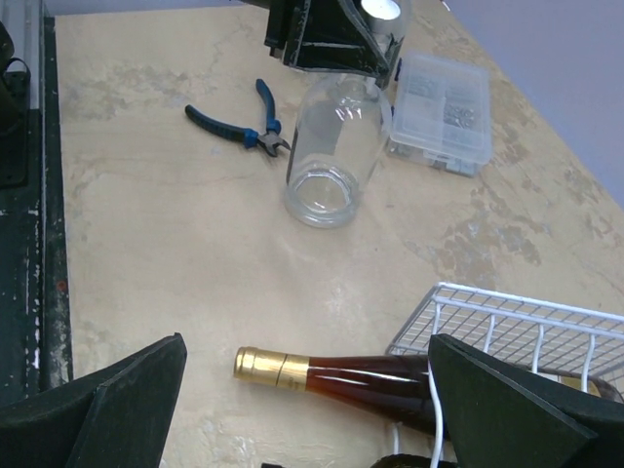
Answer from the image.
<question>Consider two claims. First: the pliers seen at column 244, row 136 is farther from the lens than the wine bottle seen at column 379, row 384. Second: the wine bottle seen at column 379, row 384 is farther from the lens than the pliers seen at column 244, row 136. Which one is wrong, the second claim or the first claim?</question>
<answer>The second claim</answer>
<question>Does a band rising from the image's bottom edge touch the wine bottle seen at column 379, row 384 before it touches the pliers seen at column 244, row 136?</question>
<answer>Yes</answer>
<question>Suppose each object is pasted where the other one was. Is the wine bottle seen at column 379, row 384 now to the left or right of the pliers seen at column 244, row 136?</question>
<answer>Left</answer>
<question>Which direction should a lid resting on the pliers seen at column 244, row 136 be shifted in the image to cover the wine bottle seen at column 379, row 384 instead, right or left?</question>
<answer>Right</answer>
